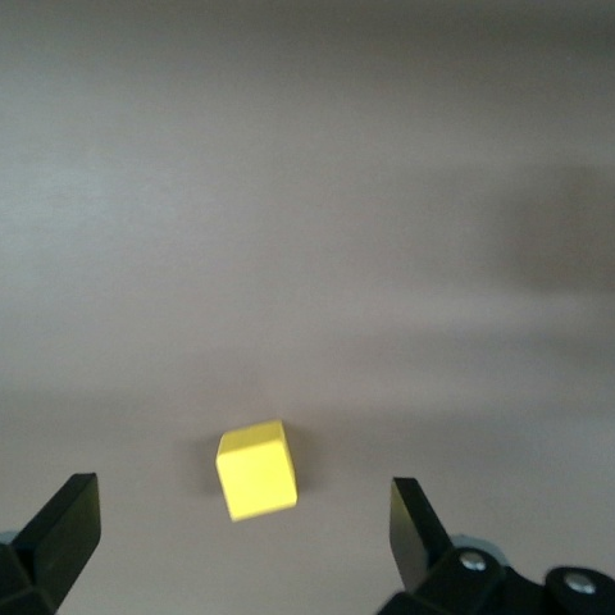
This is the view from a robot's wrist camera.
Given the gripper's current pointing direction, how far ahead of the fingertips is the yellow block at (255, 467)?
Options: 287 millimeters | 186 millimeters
186 millimeters
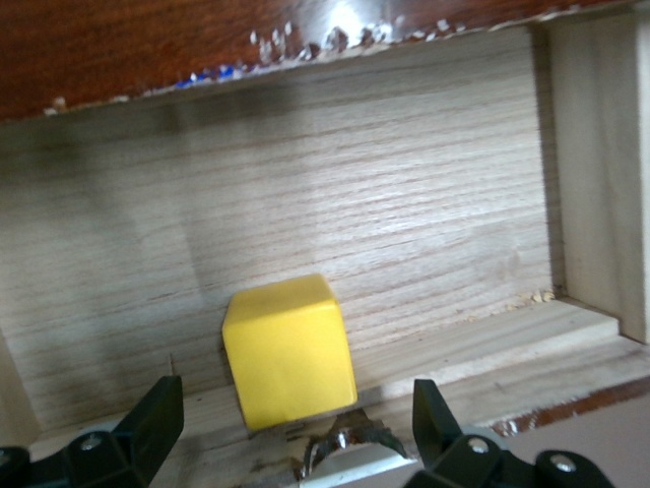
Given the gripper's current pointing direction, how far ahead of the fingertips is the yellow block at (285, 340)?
7 millimeters
